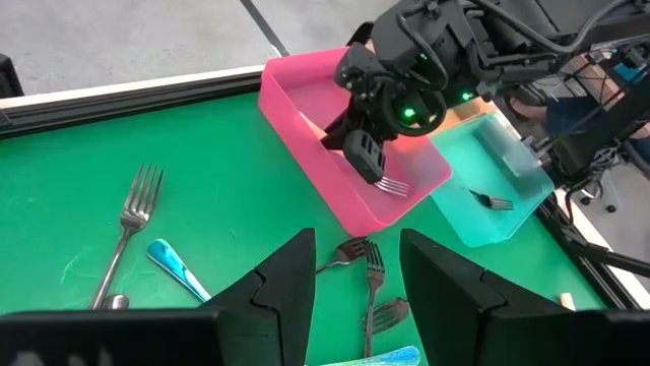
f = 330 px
depth of the spot at pixel (x=447, y=316):
73 mm
the spot at pixel (x=4, y=263) distance from the spot at pixel (x=418, y=254):
331 mm
depth at the spot at pixel (x=298, y=271):
75 mm
more remote of the spot at pixel (x=524, y=327) and the spot at pixel (x=418, y=254):
the spot at pixel (x=418, y=254)
the spot at pixel (x=459, y=133) depth estimate:
637 mm
depth at the spot at pixel (x=9, y=268):
258 mm
